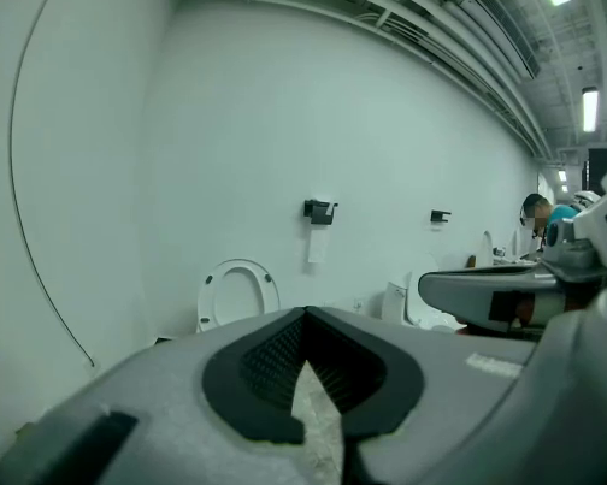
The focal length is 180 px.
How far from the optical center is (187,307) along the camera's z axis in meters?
1.059

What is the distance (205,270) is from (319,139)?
108.6 cm

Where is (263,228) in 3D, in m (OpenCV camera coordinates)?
(-0.242, -0.085, 1.069)

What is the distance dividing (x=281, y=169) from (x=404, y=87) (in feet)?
4.179

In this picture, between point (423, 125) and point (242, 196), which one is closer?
point (242, 196)

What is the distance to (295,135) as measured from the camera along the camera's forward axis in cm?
98.1

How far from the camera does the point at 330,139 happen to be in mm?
1038

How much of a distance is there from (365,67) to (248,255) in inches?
62.93

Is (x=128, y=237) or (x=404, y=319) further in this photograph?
(x=404, y=319)

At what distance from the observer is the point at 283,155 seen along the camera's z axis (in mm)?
996

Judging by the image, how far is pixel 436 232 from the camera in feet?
4.772

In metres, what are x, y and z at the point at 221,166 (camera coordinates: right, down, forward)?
(-0.472, -0.428, 0.923)

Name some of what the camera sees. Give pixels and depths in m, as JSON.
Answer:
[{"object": "seat", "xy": [235, 291], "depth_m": 0.801}]

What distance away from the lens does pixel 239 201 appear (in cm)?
99.6

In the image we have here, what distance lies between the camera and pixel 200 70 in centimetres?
73.1

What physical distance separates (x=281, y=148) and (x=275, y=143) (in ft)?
0.151

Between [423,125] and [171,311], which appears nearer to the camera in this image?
[171,311]

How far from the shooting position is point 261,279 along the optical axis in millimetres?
829
